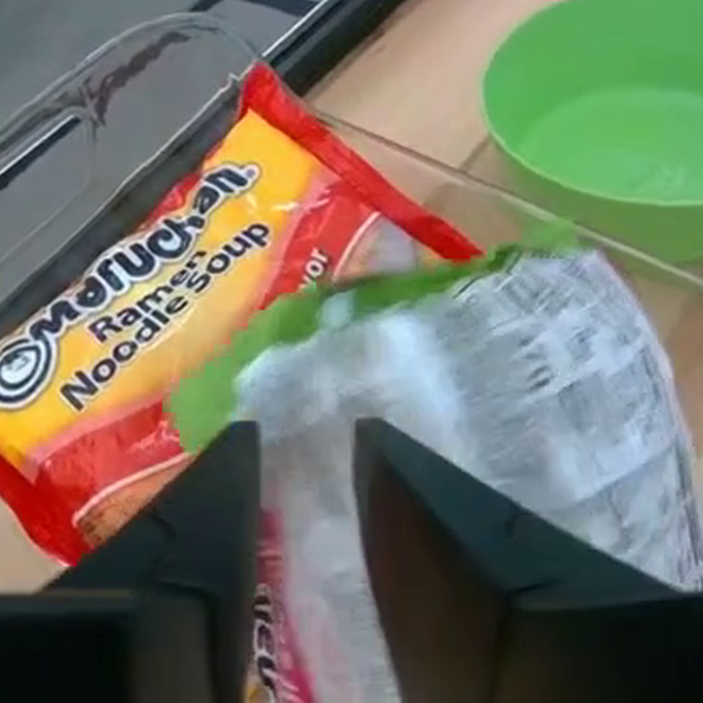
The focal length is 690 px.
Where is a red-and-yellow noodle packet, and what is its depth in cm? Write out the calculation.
Location: (287, 214)
Edges: (4, 499), (363, 163)
Size in the image = √((363 - 4)² + (499 - 163)²) = 492 px
Actual size ≈ 13.3 cm
Distance from the camera = focal length × actual size / size in the image = 690 × 13.3 / 492 = 18.7 cm
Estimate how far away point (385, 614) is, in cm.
9.0
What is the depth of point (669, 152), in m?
0.27
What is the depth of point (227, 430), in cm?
10.0
